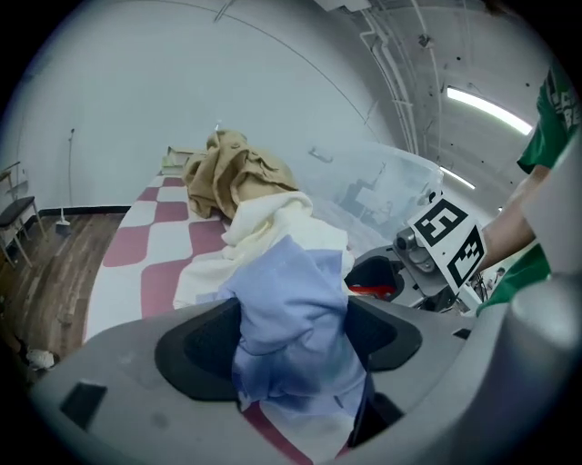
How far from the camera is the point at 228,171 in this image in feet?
0.684

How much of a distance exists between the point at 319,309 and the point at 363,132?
9.912ft

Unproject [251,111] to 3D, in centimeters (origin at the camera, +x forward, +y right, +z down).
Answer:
(109.0, -41.8, -121.2)

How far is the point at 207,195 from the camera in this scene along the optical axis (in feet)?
0.699

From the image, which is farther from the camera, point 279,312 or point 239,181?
point 239,181

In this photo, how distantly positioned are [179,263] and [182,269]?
0.40 inches

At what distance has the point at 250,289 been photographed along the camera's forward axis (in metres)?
0.074

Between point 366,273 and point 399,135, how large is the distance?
465.0 cm

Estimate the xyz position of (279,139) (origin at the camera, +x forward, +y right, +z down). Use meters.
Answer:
(1.443, -0.159, -1.090)

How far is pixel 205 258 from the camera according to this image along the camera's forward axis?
0.171 m

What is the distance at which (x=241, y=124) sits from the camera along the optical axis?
3.707 feet

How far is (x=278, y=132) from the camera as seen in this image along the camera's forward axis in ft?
4.526

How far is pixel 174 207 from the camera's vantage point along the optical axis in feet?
0.742

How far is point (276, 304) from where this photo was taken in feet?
0.217

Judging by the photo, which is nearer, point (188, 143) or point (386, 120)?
point (188, 143)

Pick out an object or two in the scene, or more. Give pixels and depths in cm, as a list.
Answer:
- blue garment (296,303): 6.8 cm

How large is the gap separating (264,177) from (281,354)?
0.274 metres

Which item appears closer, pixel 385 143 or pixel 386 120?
pixel 386 120
